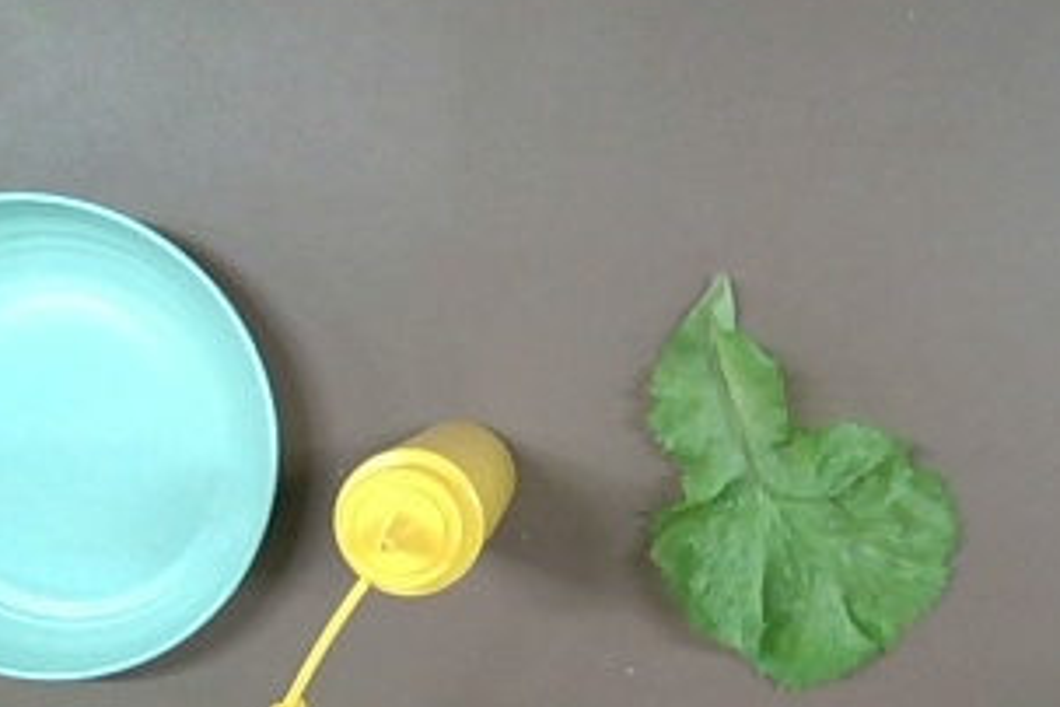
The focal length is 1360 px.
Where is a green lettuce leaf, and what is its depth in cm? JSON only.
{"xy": [799, 523], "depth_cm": 56.0}
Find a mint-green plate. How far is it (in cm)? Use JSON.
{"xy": [36, 439], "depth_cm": 56.5}
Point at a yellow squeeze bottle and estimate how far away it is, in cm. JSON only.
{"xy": [421, 516], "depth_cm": 42.1}
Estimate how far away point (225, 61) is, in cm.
54.6
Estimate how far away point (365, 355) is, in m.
0.563
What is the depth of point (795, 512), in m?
0.559
